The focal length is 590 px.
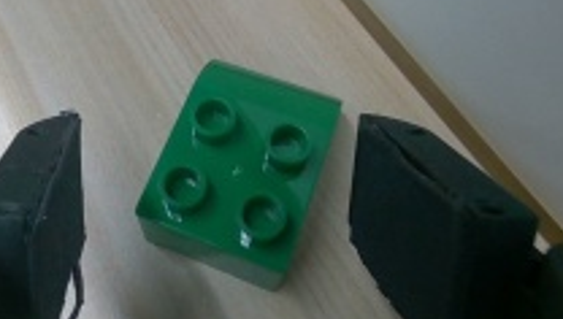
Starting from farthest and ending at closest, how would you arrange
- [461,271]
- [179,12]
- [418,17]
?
1. [179,12]
2. [418,17]
3. [461,271]

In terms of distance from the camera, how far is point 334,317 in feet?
0.428

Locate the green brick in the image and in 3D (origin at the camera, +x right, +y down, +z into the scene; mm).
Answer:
(242,187), at (-8, 6, 119)

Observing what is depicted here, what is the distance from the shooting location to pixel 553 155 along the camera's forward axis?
122mm

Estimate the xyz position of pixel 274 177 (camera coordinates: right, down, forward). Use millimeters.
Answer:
(-2, 3, 120)

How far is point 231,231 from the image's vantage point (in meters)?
0.115

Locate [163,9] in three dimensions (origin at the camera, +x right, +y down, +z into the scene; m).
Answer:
(-0.032, -0.041, 0.157)

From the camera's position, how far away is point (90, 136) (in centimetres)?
14.0

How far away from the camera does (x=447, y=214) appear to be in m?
0.075

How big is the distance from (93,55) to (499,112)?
9.7cm

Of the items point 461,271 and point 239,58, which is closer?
point 461,271

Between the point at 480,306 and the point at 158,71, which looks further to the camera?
the point at 158,71

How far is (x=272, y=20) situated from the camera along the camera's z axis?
0.520 feet

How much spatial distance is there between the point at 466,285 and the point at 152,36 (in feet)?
0.354

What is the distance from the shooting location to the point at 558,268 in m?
0.069

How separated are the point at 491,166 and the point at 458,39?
3.5cm

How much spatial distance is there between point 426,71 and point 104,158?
0.258ft

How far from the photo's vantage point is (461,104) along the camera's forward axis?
0.455ft
